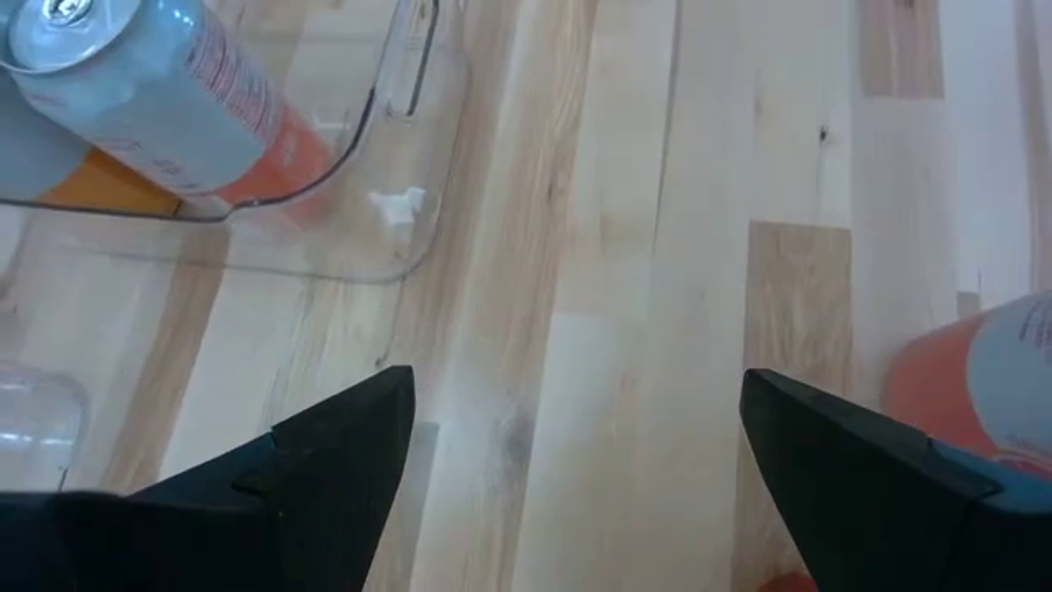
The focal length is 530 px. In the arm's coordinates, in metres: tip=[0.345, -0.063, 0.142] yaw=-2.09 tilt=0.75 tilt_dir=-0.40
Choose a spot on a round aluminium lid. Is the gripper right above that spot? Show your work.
Round aluminium lid: at (59, 30)
Where the gripper would land: (588, 465)
Offset right in the picture ≈ -0.164 m
Offset up in the picture ≈ 0.123 m
Picture right, in the arm's axes = (cos(yaw), sin(yaw)) = (cos(-2.09), sin(-2.09)) = (-0.496, -0.868)
Picture up, in the arm's axes = (-sin(yaw), cos(yaw)) = (0.868, -0.496)
Move = offset right × picture right + offset up × picture up = -0.164 × (-0.496, -0.868) + 0.123 × (0.868, -0.496) = (0.188, 0.081) m
Target = tip + move = (0.345, -0.063) + (0.188, 0.081) = (0.533, 0.018) m
Distance to move = √(0.188² + 0.081²) = 0.205 m
Lined up (within 0.02 m)? 0.205 ≥ 0.02, so no
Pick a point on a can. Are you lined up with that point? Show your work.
Can: at (133, 68)
Where the gripper would land: (588, 465)
Offset right in the picture ≈ -0.139 m
Offset up in the picture ≈ 0.110 m
Picture right, in the arm's axes = (cos(yaw), sin(yaw)) = (cos(-2.09), sin(-2.09)) = (-0.496, -0.868)
Picture up, in the arm's axes = (-sin(yaw), cos(yaw)) = (0.868, -0.496)
Move = offset right × picture right + offset up × picture up = -0.139 × (-0.496, -0.868) + 0.110 × (0.868, -0.496) = (0.164, 0.066) m
Target = tip + move = (0.345, -0.063) + (0.164, 0.066) = (0.509, 0.003) m
Distance to move = √(0.164² + 0.066²) = 0.177 m
Lined up (within 0.02 m)? 0.177 ≥ 0.02, so no
